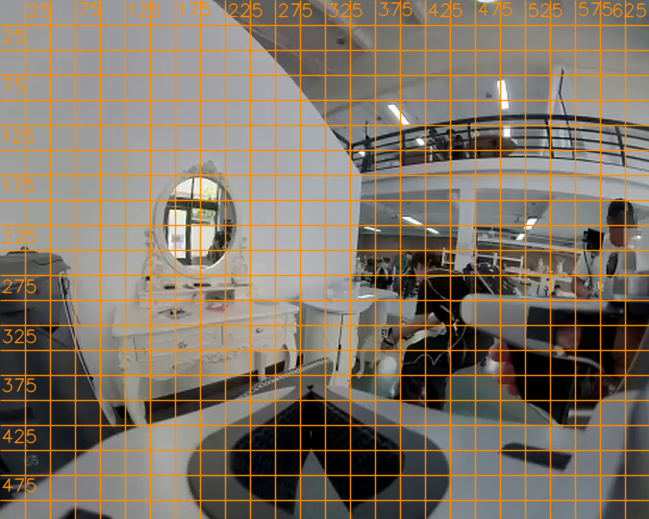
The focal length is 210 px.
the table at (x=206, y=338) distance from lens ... 86 centimetres
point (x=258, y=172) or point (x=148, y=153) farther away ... point (x=258, y=172)
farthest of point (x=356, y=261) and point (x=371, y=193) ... point (x=371, y=193)
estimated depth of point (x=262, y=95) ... 138 centimetres
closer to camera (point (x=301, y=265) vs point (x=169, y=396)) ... point (x=169, y=396)
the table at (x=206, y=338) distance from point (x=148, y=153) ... 103 centimetres
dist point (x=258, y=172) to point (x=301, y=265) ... 82 centimetres
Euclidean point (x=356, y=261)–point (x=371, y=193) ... 231 centimetres
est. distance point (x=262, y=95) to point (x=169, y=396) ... 224 centimetres
